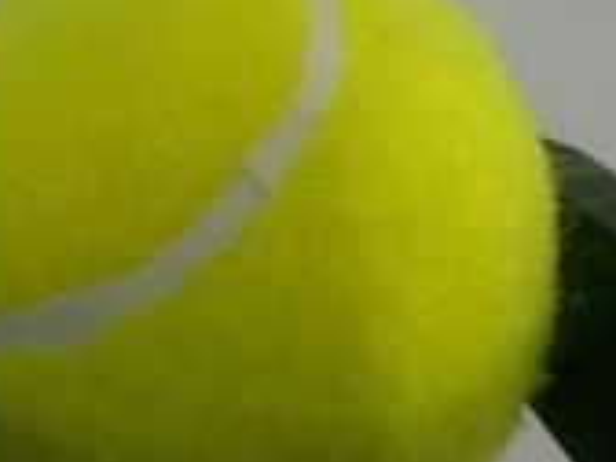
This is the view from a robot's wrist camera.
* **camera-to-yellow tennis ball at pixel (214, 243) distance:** 64 mm
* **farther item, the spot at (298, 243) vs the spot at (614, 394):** the spot at (614, 394)
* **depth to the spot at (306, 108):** 67 mm
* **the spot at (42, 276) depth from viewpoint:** 63 mm
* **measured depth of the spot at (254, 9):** 69 mm
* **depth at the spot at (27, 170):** 64 mm
